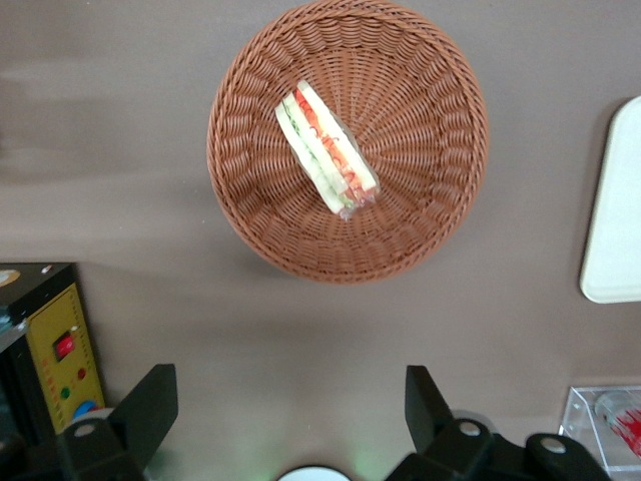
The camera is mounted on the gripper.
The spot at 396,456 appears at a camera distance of 0.627 m.
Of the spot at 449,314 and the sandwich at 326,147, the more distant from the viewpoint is the spot at 449,314.
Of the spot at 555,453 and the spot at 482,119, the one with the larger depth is the spot at 482,119.
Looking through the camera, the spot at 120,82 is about 0.425 m away.
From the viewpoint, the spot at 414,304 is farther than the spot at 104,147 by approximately 0.083 m.
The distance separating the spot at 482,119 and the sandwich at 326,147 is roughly 0.165 m.
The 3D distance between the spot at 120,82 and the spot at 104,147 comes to 0.076 m.
